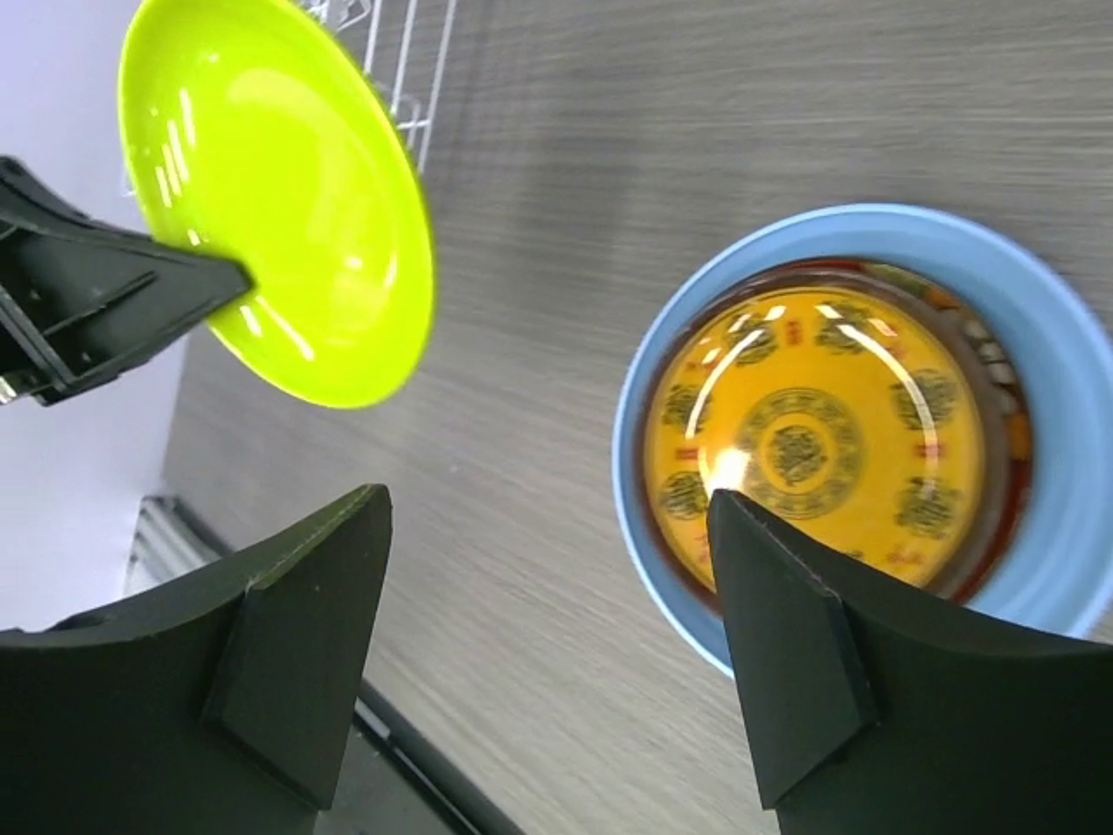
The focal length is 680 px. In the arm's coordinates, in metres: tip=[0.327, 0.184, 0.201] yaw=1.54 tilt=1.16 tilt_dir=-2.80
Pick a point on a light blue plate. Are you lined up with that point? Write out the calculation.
Light blue plate: pixel (1053, 581)
Spot straight below the gripper: (818, 510)
Offset right in the picture ≈ 0.076 m
Offset up in the picture ≈ -0.024 m
Picture right, in the arm's axes = (cos(yaw), sin(yaw)) = (cos(1.54), sin(1.54)) = (0.031, 1.000)
Picture up, in the arm's axes = (-sin(yaw), cos(yaw)) = (-1.000, 0.031)
Move = offset right × picture right + offset up × picture up = 0.076 × (0.031, 1.000) + (-0.024) × (-1.000, 0.031) = (0.026, 0.075) m
Target = tip + move = (0.327, 0.184) + (0.026, 0.075) = (0.353, 0.259) m
Length of the move = √(0.026² + 0.075²) = 0.079 m
Lined up (within 0.02 m)? 0.079 ≥ 0.02, so no
